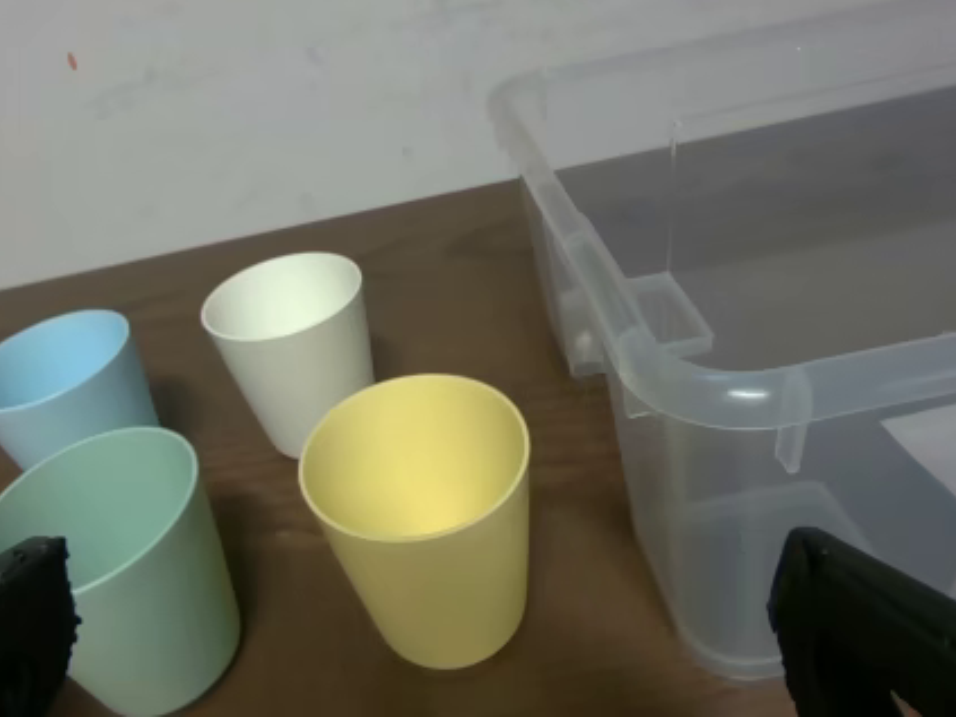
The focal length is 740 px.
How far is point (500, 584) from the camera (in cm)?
23.7
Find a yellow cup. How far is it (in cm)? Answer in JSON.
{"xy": [414, 458], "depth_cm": 28.2}
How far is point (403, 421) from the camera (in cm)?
27.5
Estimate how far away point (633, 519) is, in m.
0.293
